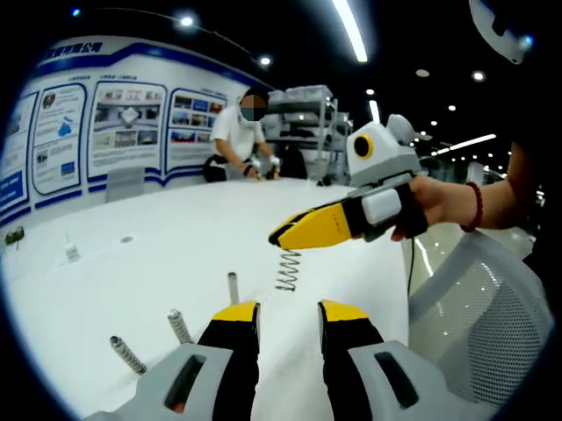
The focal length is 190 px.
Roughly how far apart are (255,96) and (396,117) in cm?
139.4

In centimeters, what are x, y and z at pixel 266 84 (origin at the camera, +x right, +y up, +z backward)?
(-37.4, 258.1, -301.9)

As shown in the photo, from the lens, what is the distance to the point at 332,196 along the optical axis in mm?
1066

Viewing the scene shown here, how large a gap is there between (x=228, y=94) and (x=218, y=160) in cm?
169.1

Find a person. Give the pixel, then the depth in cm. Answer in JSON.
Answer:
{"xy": [241, 140], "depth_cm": 144.1}

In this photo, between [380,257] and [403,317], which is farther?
[380,257]

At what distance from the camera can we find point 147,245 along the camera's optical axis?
13.68 inches

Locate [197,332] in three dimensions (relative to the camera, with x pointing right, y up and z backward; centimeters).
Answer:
(-10.7, -14.3, -17.4)

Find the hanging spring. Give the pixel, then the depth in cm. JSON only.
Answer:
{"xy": [289, 269], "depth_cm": 33.2}

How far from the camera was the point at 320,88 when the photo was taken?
205.2cm

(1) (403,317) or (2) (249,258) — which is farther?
(2) (249,258)

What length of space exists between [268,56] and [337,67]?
4.314 feet

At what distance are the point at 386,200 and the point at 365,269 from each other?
10.49 inches

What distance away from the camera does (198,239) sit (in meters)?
0.412

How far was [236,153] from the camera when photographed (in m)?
1.455

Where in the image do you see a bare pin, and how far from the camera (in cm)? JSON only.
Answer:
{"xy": [234, 288], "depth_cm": 21.3}

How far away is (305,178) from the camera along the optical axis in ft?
7.673

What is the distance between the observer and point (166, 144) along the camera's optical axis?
1807 mm

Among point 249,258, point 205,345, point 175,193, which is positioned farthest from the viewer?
point 175,193

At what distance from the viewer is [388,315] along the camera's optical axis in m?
0.215
